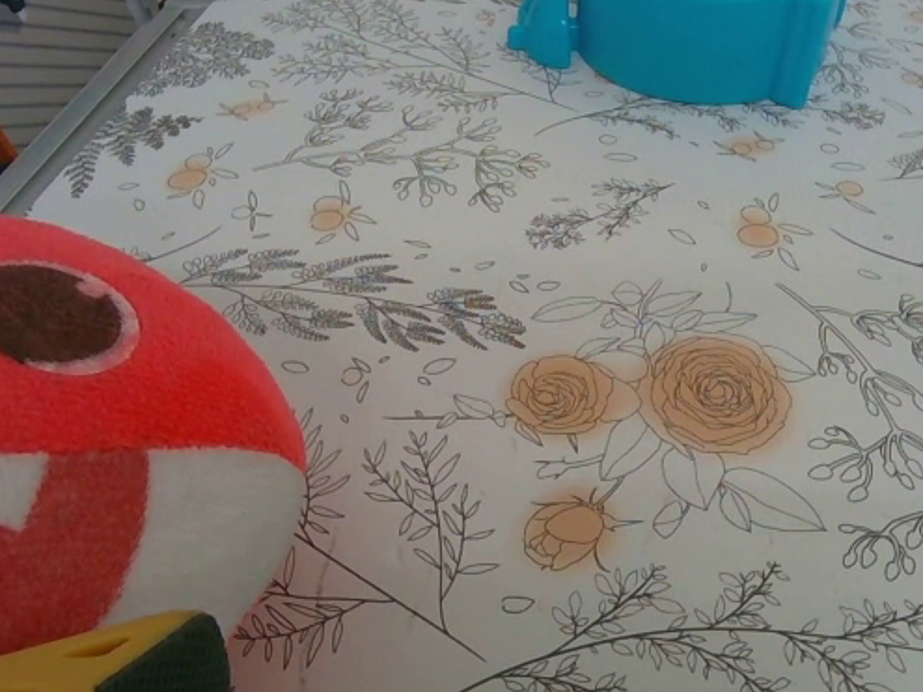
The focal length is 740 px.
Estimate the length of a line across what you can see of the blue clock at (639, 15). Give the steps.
Actual size ≈ 12.6 cm
Edge pixels: (519, 15), (840, 15)
Size in pixels = 840 - 519 = 321 px
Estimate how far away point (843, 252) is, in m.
0.230
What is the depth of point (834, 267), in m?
0.226
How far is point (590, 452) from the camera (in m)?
0.186
